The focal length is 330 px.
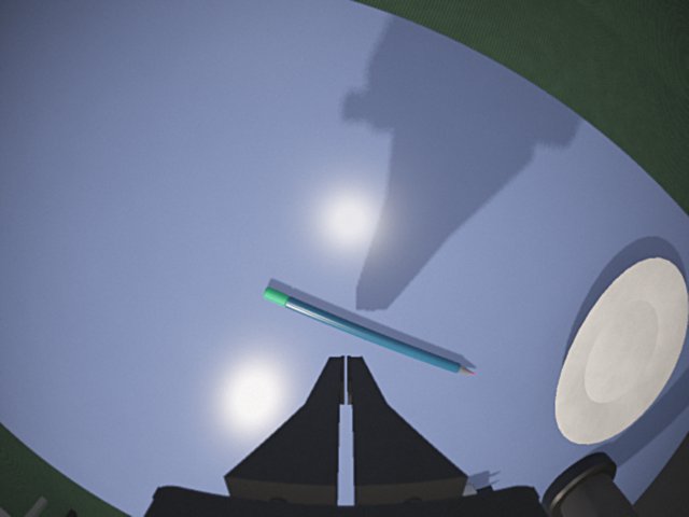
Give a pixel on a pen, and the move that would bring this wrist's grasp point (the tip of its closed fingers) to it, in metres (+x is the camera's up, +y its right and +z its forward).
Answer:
(363, 332), offset (0.013, 0.010, 0.022)

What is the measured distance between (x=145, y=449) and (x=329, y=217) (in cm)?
25.5

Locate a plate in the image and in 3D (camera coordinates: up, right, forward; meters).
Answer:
(623,352), at (-0.079, 0.234, 0.201)

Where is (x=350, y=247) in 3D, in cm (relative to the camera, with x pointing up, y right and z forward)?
(0.6, 0.3, 18.7)

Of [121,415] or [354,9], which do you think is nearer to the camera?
[354,9]

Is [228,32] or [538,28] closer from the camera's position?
[228,32]

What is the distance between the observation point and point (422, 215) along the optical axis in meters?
0.184

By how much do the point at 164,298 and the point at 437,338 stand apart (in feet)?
0.582

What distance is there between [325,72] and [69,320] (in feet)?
0.855

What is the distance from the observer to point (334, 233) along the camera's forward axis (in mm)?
186

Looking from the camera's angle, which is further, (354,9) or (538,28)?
(538,28)

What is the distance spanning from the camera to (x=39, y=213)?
18.1 centimetres

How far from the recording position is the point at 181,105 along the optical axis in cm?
17.0

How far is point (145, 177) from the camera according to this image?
178 mm

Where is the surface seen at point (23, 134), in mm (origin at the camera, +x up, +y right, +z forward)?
(102, -264, 167)

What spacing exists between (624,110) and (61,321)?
161.7 centimetres

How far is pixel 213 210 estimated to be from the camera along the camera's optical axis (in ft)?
0.600

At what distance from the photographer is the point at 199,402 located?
20.8 cm

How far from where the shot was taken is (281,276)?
190 mm
